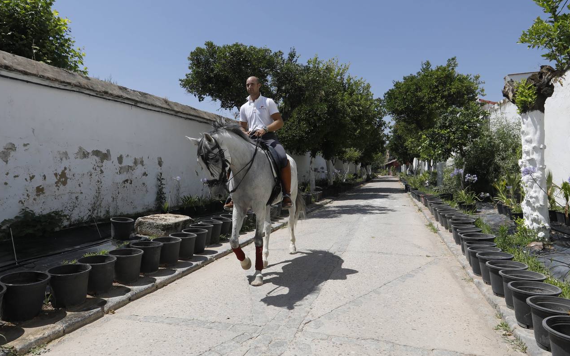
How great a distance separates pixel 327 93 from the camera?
14813 mm

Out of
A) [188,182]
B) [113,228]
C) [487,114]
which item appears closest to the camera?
[113,228]

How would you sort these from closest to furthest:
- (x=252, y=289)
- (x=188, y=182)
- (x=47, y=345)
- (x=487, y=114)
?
(x=47, y=345), (x=252, y=289), (x=188, y=182), (x=487, y=114)

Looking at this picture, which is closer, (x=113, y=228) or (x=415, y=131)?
(x=113, y=228)

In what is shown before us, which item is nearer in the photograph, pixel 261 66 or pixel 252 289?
pixel 252 289

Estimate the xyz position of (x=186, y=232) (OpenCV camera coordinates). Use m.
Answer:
(-1.89, 1.04, 6.53)

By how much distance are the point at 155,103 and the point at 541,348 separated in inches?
392

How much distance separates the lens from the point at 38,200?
666cm

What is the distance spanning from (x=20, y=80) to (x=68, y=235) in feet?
10.1

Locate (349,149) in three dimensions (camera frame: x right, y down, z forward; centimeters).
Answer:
(650, -290, 3388)

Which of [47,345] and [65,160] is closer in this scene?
[47,345]

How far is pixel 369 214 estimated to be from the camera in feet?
42.2

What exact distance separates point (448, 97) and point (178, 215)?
50.3 ft

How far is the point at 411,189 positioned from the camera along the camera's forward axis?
21752 mm

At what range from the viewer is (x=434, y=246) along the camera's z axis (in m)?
7.39

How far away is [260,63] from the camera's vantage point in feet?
39.4

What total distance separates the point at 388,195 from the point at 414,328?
65.9 ft

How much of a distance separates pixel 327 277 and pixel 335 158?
2595cm

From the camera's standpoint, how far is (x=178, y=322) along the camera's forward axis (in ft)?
12.0

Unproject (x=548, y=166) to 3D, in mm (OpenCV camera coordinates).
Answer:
(7949, -353, 10057)

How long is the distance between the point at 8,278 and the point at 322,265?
13.7 feet

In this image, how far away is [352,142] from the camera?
20.6 m

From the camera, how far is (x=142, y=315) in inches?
153
